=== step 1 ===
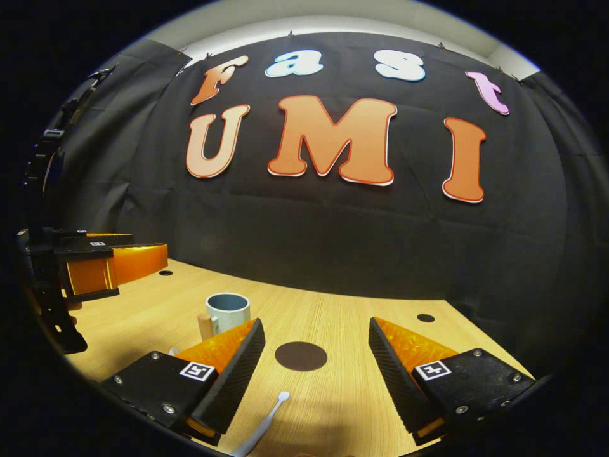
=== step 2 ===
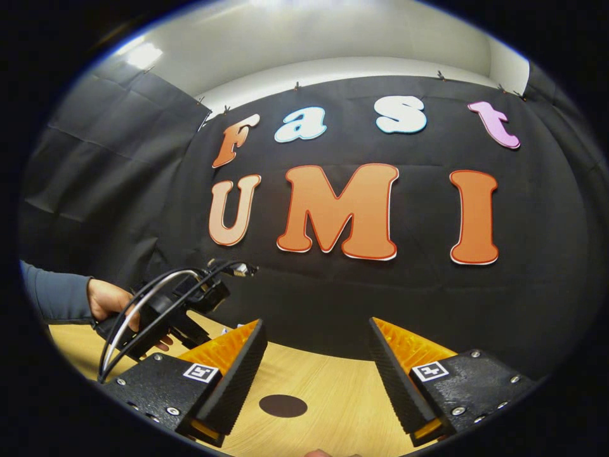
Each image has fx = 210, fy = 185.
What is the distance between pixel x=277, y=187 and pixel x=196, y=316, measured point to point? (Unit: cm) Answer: 70.2
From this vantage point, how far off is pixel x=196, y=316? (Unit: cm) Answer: 71.8
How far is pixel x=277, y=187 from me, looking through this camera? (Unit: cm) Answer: 68.1
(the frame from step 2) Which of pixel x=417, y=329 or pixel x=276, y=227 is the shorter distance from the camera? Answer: pixel x=417, y=329
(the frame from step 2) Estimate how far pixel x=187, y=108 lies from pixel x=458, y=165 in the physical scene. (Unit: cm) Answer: 144.9
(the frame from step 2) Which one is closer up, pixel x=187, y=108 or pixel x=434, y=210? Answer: pixel x=434, y=210
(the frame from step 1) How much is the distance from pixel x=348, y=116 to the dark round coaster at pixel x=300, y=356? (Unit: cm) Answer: 63.9
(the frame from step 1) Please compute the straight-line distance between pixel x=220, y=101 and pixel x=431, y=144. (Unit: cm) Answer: 77.6
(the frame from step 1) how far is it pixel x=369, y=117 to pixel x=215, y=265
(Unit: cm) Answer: 73.8
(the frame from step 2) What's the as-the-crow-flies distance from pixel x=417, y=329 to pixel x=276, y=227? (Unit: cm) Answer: 53.9
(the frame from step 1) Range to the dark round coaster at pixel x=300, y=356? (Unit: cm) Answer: 26.2
